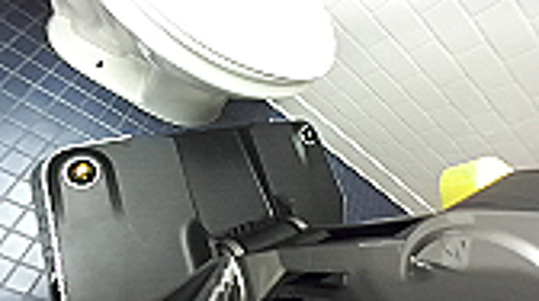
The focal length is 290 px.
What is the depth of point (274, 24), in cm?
57.7
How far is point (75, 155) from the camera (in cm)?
49.6
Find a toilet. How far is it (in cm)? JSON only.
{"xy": [181, 56], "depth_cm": 47.0}
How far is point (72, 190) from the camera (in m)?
0.474
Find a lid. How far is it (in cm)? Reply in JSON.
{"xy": [264, 36], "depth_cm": 55.1}
